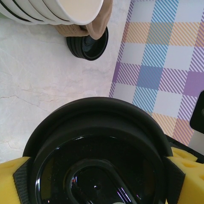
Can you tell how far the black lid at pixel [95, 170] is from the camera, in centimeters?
8.4 cm

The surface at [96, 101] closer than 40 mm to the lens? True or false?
False

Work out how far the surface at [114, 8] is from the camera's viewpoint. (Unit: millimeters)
542 mm

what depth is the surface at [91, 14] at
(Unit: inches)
6.1 in

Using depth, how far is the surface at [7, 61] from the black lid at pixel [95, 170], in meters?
0.256 m

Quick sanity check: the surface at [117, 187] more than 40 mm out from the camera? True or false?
True

